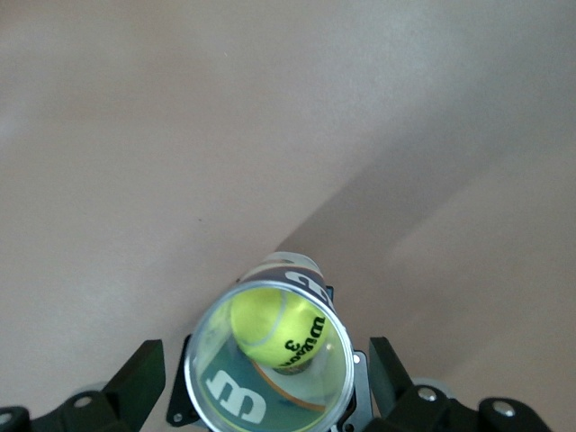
If we only count the gripper's forward direction, how far is the yellow-green tennis ball at 281,330 from the fingertips?

~0.018 m

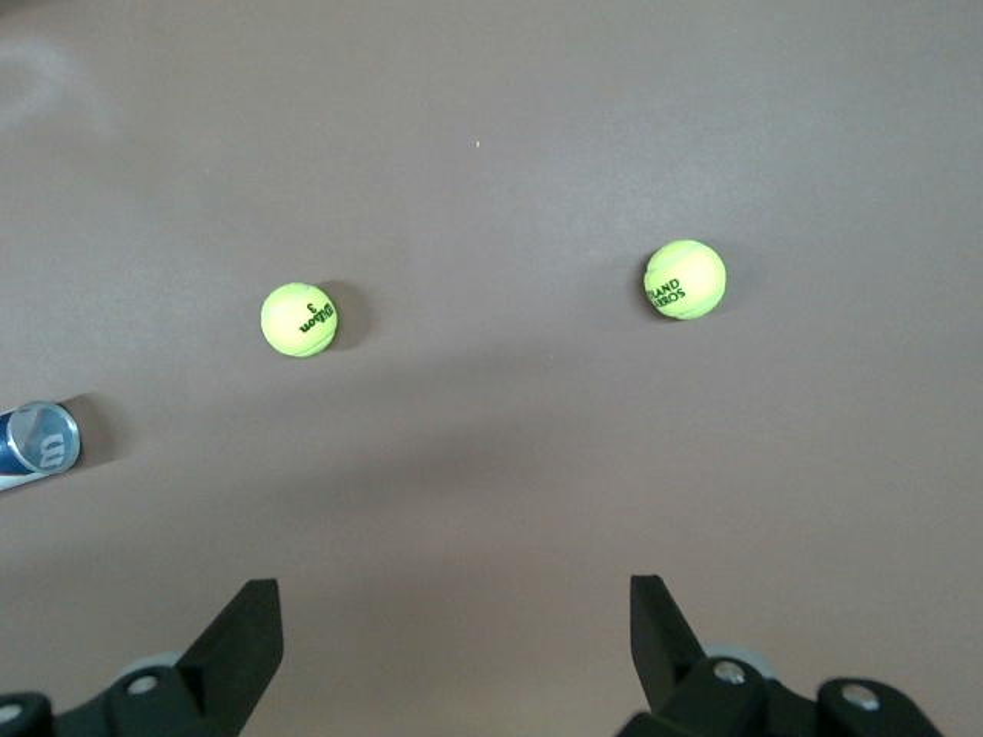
If we only count the gripper's forward direction, how far is the yellow-green tennis ball at 684,275 from the fingertips?

~0.341 m

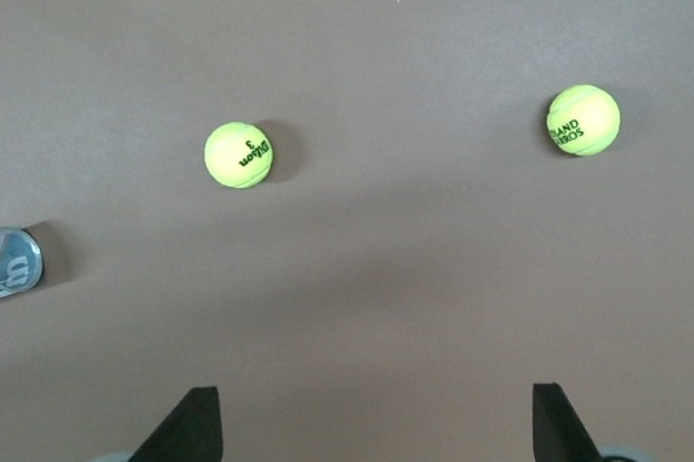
If we only count the gripper's forward direction, how far is the yellow-green tennis ball at 583,113 from the fingertips?

~0.342 m

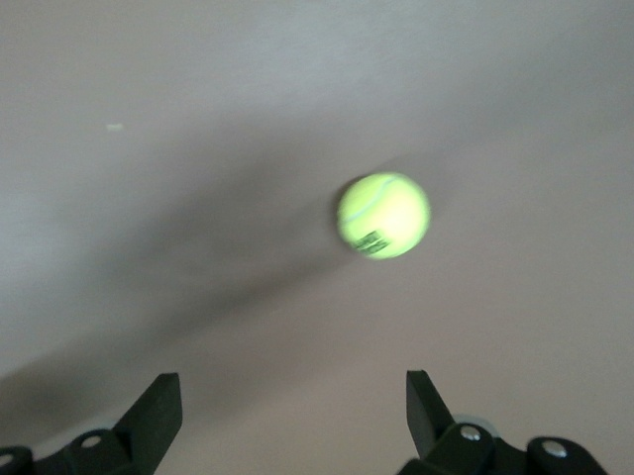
If we only count the gripper's forward direction, how far is the yellow-green tennis ball at 383,215 from the fingertips?

~0.127 m

